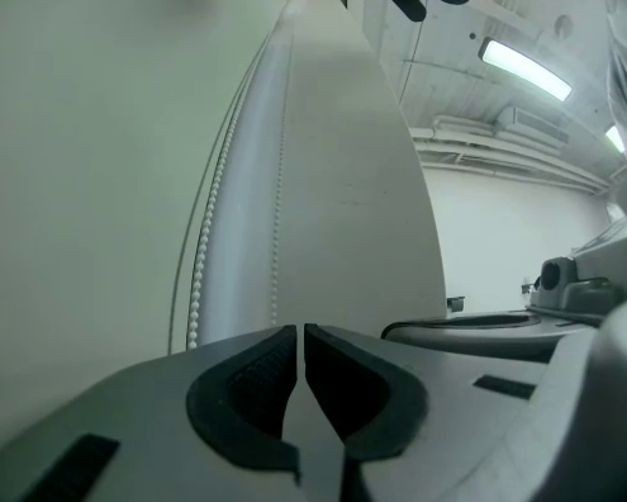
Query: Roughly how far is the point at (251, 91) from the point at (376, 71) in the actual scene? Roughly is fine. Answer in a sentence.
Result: In the real scene, the point at (251, 91) and the point at (376, 71) are separated by 8 inches, point to point.
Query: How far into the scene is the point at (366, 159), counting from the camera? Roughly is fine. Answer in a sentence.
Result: The point at (366, 159) has a depth from the camera of 7 inches.
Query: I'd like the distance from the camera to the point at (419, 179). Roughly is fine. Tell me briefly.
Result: The point at (419, 179) sits 7 inches from the camera.
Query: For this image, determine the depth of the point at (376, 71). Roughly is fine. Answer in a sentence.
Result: Measured from the camera, the point at (376, 71) is 9 inches away.
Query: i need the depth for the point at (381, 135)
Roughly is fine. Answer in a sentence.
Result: From the lens, the point at (381, 135) is about 7 inches away.
